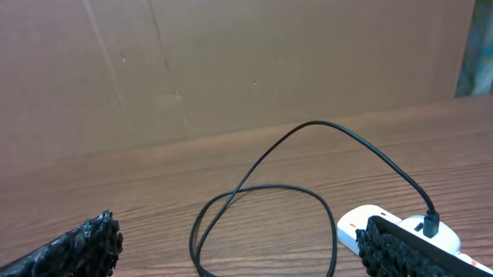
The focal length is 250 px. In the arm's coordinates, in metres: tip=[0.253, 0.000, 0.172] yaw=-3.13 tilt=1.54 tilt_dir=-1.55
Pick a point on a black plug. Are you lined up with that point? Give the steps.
Black plug: pixel (432, 218)
Going straight down, the gripper lands: below the picture
Offset right in the picture: about 0.147 m
Offset up in the picture: about 0.095 m
Picture right, in the arm's axes = (cos(yaw), sin(yaw)) = (cos(-3.13), sin(-3.13)) = (-1.000, -0.012)
Picture up, in the arm's axes = (-sin(yaw), cos(yaw)) = (0.012, -1.000)
Move = offset right * picture right + offset up * picture up = 0.147 * (-1.000, -0.012) + 0.095 * (0.012, -1.000) = (-0.146, -0.097) m
Target = tip + move = (0.253, 0.000) + (-0.146, -0.097) = (0.107, -0.097) m
Distance to move = sqrt((-0.146)^2 + (-0.097)^2) = 0.175 m
Lined up (within 0.02 m)? 0.175 >= 0.02, so no
